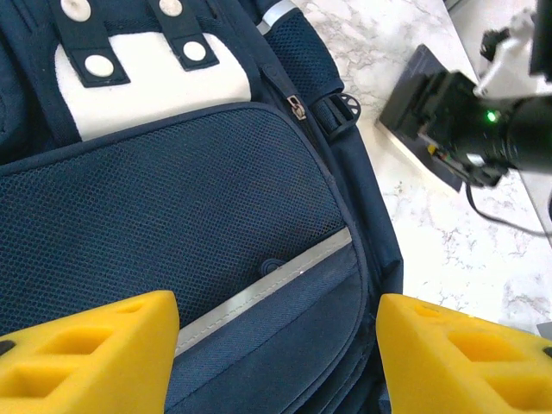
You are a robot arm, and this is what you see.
How far is the point at (x=478, y=209) from me, looking through this camera? Report lengths in cm. Leave out the unit.
Answer:
42.6
Estimate the distance between the camera and the point at (x=278, y=334). Report lengths in cm. Leave out the unit.
Answer:
17.6
From where the camera is, is the point at (x=378, y=208) the more distant one compared to the point at (x=431, y=79)? Return a boolean.
Answer:
false
